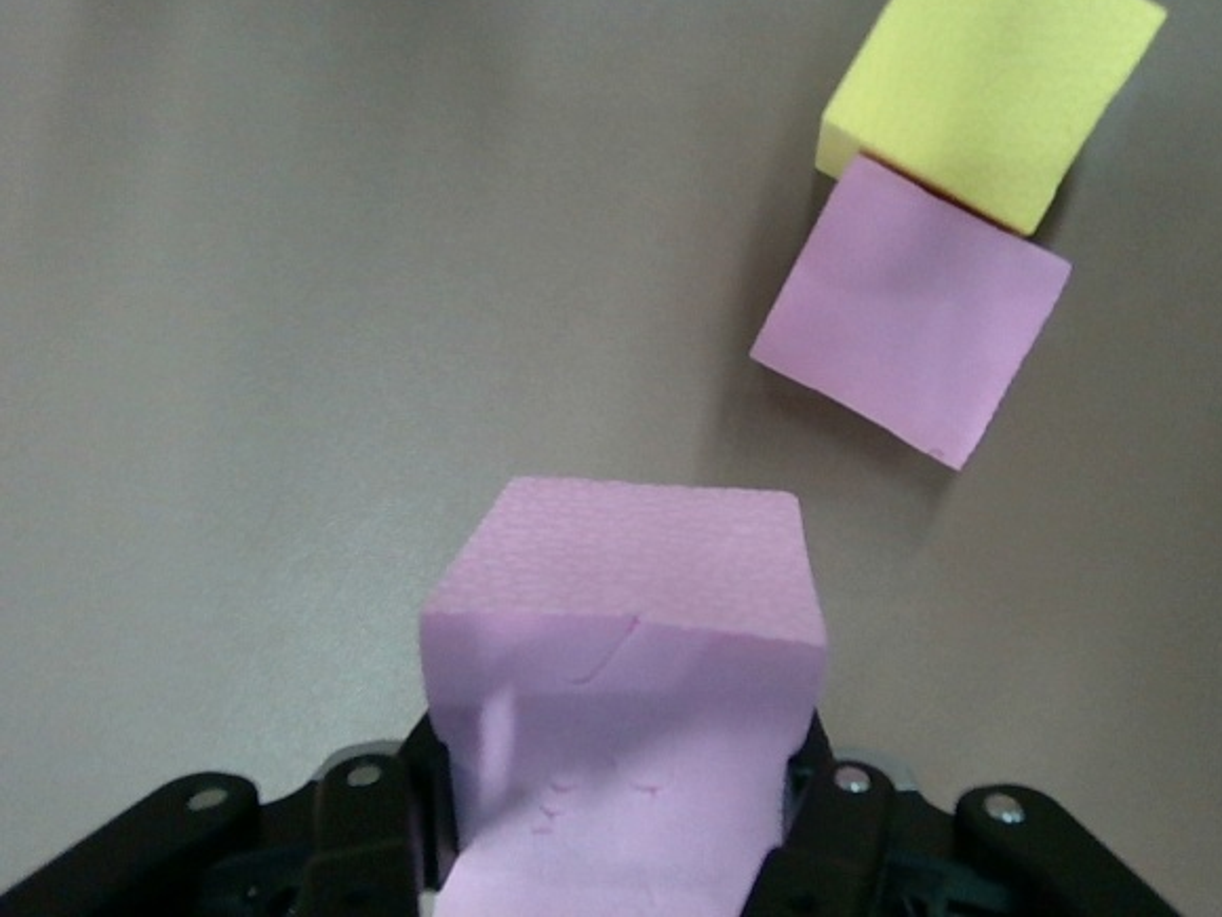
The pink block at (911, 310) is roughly 6.3cm across.
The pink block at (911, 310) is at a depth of 21.2cm.
